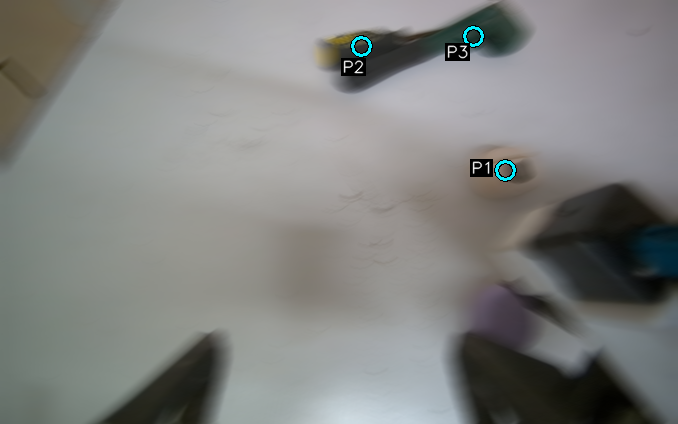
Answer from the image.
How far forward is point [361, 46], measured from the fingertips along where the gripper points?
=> about 22.6 centimeters
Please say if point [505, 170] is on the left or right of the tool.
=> right
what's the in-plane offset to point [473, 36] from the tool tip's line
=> 15.7 centimeters to the right, then 13.4 centimeters up
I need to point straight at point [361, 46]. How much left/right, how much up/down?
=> 2.7 centimeters to the right, then 12.1 centimeters up
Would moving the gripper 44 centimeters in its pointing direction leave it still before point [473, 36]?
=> nope
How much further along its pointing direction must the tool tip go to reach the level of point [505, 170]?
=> about 14.5 centimeters
